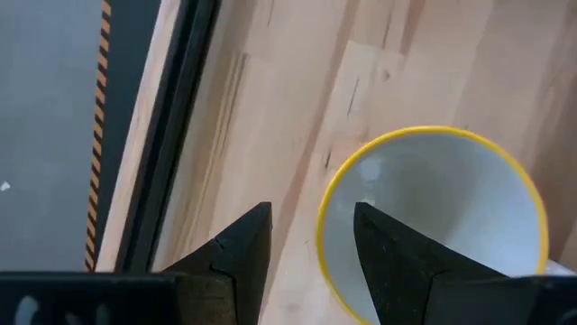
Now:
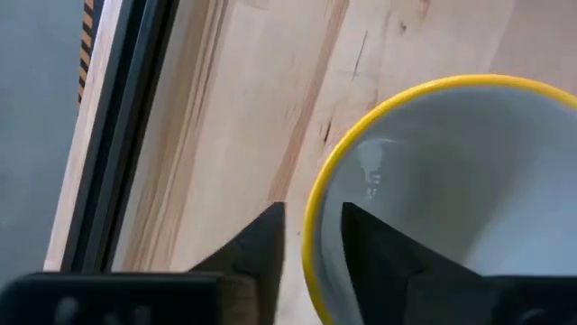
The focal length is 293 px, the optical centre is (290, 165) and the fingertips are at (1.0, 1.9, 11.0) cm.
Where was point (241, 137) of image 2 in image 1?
[258, 161]
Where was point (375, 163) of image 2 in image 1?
[373, 174]
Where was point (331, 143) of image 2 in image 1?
[331, 167]
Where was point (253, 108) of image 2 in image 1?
[268, 138]
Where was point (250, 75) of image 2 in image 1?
[265, 110]
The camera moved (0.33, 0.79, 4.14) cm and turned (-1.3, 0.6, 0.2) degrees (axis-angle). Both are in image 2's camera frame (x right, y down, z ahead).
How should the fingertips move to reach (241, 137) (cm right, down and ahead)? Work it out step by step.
Match in image 1: (258, 161)
Lens distortion: small
With the camera's turn undone = (258, 161) rotated by (1.3, -0.6, -0.2) degrees = (255, 154)
Disparity in y = 154 − 137 = 17 px
Pixels from centre = 154 − 165 = -11 px
Depth = (focal length × move down − pixels from centre × move ahead) / disparity = (293 × 0.79 − (-11) × 4.14) / 17 = (231.47 − (-45.54)) / 17 = 277.01 / 17 = 16.3 cm
Right of the camera = (x − centre x) × depth / focal length = (241 − 290) × 16.3 / 293 = -2.7 cm
Down from the camera = (y − centre y) × depth / focal length = (137 − 165) × 16.3 / 293 = -1.6 cm
From the fingertips = (right, down, depth) − fingertips = (-2.7, -1.6, 16.3) − (1.0, 1.9, 11.0) = (-3.7, -3.5, 5.3) cm
Would closing now pinch that exact spot? no
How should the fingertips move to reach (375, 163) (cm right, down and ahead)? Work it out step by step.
Match in image 1: (373, 174)
Lens distortion: small
With the camera's turn undone = (373, 174) rotated by (1.3, -0.6, -0.2) degrees = (370, 167)
Disparity in x = 370 − 375 = -5 px, too small to triangulate
Estimated depth ≈ 15.3 cm
Right of the camera = (x − centre x) × depth / focal length = (375 − 290) × 15.3 / 293 = 4.4 cm
Down from the camera = (y − centre y) × depth / focal length = (163 − 165) × 15.3 / 293 = -0.1 cm
From the fingertips = (right, down, depth) − fingertips = (4.4, -0.1, 15.3) − (1.0, 1.9, 11.0) = (3.4, -2.0, 4.3) cm
Would closing now pinch that exact spot? no
